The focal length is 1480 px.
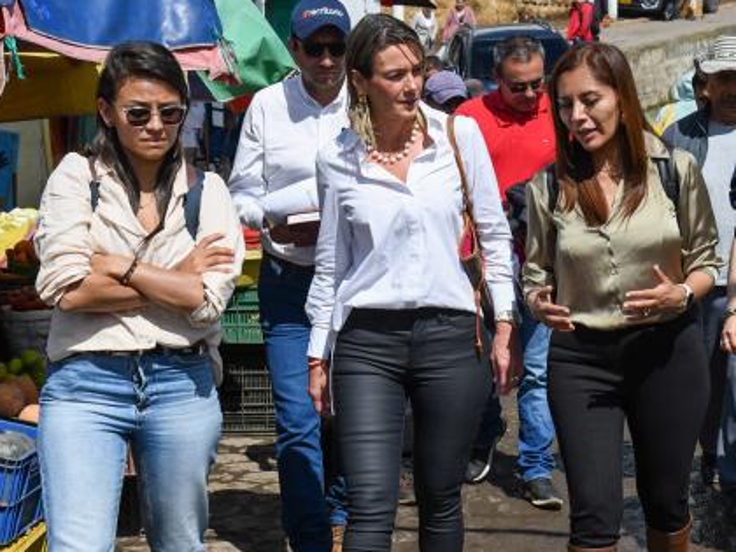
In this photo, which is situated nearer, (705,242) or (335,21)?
(705,242)

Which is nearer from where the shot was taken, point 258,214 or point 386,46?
point 386,46

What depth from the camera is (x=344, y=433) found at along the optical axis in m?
4.68

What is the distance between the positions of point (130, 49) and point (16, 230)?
21.6 feet

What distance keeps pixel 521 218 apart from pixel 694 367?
2.62 meters

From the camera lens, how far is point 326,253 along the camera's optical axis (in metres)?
4.80

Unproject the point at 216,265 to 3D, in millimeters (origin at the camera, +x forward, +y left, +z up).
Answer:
(4270, 433, 30)

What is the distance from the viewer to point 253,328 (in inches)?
323

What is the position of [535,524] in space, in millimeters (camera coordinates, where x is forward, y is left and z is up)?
(6651, -757, -1125)

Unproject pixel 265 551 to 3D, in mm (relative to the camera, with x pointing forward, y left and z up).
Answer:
(6331, 436, -1174)

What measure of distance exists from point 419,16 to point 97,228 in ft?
98.6

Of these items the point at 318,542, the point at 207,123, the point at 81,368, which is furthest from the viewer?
the point at 207,123

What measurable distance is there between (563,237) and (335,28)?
1.51 m

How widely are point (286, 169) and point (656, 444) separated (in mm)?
1844

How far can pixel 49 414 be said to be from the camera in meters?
4.17

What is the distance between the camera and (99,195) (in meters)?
4.27

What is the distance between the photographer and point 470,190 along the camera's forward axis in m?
4.79

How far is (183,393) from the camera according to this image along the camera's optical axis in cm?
427

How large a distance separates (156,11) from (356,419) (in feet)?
6.73

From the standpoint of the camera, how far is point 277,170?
5671mm

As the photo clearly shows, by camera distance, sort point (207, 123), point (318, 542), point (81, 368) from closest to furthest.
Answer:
point (81, 368) → point (318, 542) → point (207, 123)

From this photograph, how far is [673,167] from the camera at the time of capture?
4.64 meters

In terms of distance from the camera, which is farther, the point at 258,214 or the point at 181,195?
the point at 258,214
